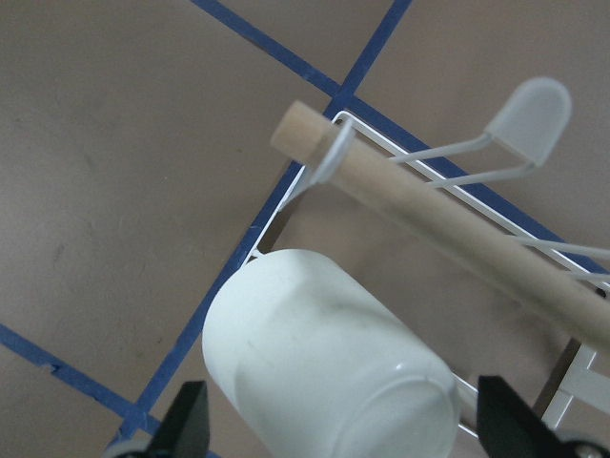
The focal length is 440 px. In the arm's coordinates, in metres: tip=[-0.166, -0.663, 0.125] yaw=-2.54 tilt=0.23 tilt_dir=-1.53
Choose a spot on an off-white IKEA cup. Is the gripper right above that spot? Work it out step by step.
Off-white IKEA cup: at (323, 372)
Spot straight below the gripper: (339, 388)
Offset right in the picture ≈ -0.010 m
Offset up in the picture ≈ 0.013 m
Picture right, in the arm's axes = (cos(yaw), sin(yaw)) = (cos(-2.54), sin(-2.54)) = (-0.824, -0.566)
Picture up, in the arm's axes = (-sin(yaw), cos(yaw)) = (0.566, -0.824)
Move = offset right × picture right + offset up × picture up = -0.010 × (-0.824, -0.566) + 0.013 × (0.566, -0.824) = (0.016, -0.005) m
New position = tip + move = (-0.166, -0.663) + (0.016, -0.005) = (-0.150, -0.668) m
Distance to move = √(0.016² + (-0.005)²) = 0.017 m
Lined up (within 0.02 m)? 0.017 < 0.02, so yes
